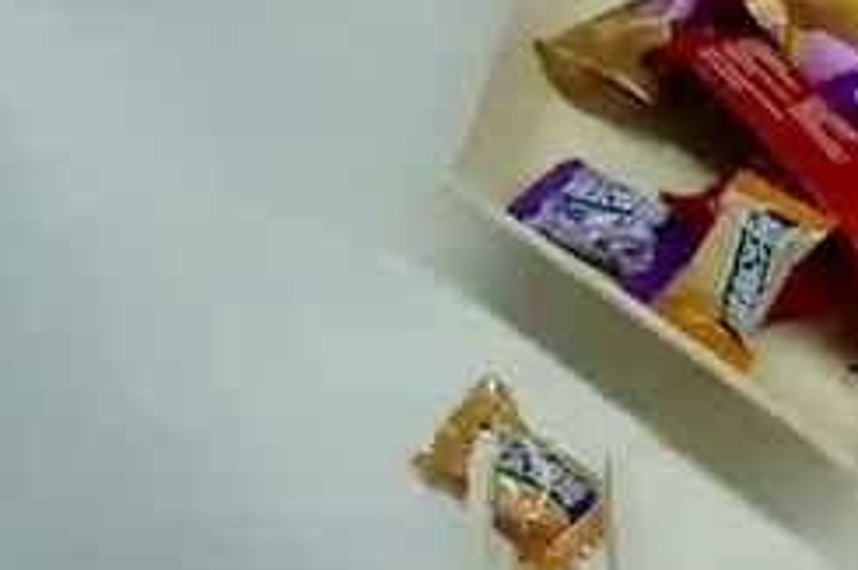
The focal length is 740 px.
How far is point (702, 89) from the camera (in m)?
0.180
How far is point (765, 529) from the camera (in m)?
0.159
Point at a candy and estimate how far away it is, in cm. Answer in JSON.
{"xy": [548, 505], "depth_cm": 15.7}
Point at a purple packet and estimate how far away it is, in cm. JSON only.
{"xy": [611, 225], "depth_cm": 17.6}
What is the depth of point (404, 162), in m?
0.214
